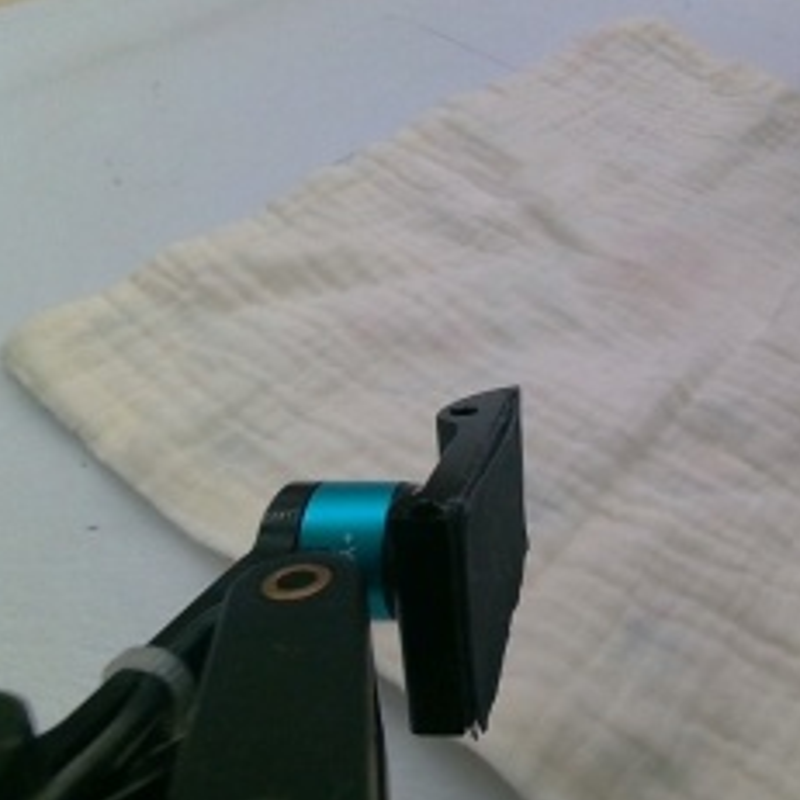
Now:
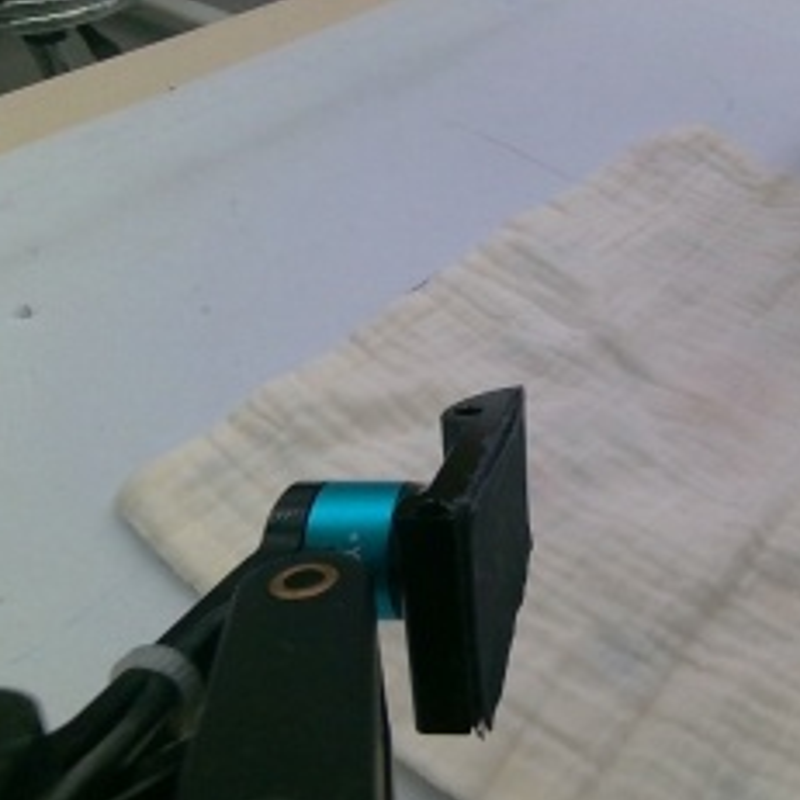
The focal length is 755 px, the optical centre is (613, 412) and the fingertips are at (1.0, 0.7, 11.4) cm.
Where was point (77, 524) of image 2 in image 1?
out of view
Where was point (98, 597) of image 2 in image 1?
out of view
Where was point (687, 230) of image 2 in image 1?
[631, 115]
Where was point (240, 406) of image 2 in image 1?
[143, 266]
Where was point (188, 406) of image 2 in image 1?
[87, 266]
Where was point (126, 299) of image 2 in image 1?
[31, 169]
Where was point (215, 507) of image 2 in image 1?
[108, 360]
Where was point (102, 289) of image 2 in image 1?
[6, 160]
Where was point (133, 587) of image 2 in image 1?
[14, 434]
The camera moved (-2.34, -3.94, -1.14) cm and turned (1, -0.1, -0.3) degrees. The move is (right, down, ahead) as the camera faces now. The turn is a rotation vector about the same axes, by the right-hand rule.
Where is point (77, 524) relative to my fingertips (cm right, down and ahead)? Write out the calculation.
In image 1: out of view, so can't triangulate
Depth: about 21.0 cm
Right of the camera: about -15.1 cm
Down from the camera: about 3.2 cm
From the fingertips = (right, down, depth) - fingertips = (-15.1, 3.2, 21.0) - (1.0, 0.7, 11.4) = (-16.1, 2.5, 9.6) cm
Between the fingers? no
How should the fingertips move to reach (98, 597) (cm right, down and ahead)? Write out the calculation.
In image 1: out of view, so can't triangulate
Depth: about 19.8 cm
Right of the camera: about -13.7 cm
Down from the camera: about 4.9 cm
From the fingertips = (right, down, depth) - fingertips = (-13.7, 4.9, 19.8) - (1.0, 0.7, 11.4) = (-14.7, 4.2, 8.4) cm
Between the fingers? no
